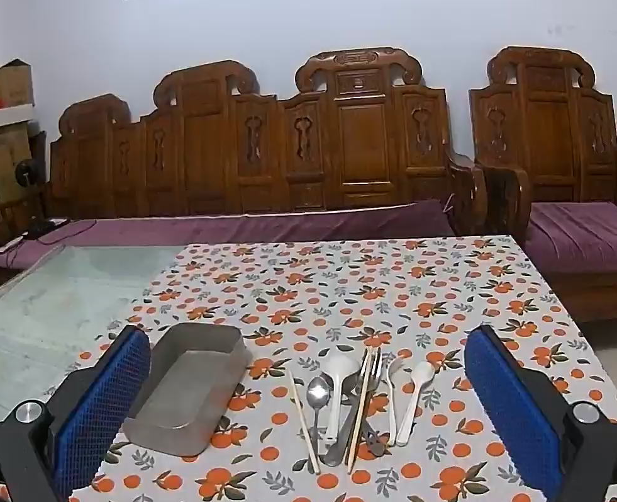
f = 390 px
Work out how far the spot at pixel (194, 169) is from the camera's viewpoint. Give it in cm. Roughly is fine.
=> 168
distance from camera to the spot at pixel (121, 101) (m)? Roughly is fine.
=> 1.71
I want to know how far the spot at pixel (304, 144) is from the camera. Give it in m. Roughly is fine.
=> 1.57
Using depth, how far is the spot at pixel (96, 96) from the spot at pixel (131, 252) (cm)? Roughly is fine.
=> 127
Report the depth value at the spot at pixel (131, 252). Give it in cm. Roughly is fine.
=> 103
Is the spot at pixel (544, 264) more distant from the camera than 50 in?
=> No
